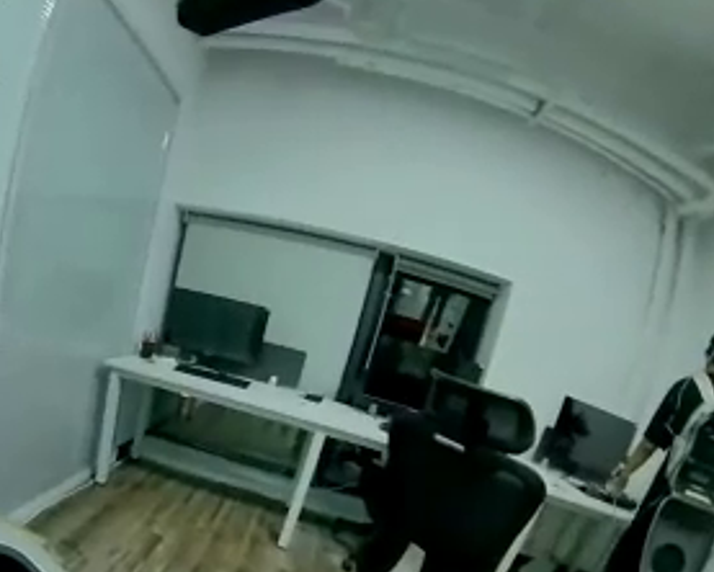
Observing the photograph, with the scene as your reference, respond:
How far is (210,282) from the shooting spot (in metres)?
2.617

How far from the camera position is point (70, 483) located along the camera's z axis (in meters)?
1.510

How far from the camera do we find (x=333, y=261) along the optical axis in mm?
2715

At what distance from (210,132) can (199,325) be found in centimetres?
130.8

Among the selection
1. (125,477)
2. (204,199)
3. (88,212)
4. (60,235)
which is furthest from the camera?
(204,199)

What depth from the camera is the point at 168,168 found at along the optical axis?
229.7 centimetres

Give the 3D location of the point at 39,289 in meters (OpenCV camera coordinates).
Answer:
(-1.182, -0.070, 1.207)

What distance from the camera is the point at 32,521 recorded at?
1.118 m

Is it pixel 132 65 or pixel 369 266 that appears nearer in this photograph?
pixel 132 65

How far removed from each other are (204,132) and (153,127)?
22.35 inches

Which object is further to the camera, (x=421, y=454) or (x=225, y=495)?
(x=225, y=495)

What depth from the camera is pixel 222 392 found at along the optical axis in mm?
1841

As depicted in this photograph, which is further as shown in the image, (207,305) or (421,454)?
(207,305)

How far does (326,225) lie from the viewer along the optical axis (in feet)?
8.532

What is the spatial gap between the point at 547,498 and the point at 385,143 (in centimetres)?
220.4

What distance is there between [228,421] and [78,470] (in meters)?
1.469

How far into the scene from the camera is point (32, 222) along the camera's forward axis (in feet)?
3.700

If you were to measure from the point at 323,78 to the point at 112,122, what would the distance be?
149.1 cm

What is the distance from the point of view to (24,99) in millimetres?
1015

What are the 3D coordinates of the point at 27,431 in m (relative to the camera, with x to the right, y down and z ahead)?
(-1.340, 0.533, 1.144)

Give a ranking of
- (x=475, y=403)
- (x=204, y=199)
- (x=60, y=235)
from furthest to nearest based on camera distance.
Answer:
(x=204, y=199), (x=60, y=235), (x=475, y=403)

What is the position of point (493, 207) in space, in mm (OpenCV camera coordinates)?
(866, -509, 2723)

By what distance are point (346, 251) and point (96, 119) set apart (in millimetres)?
1681
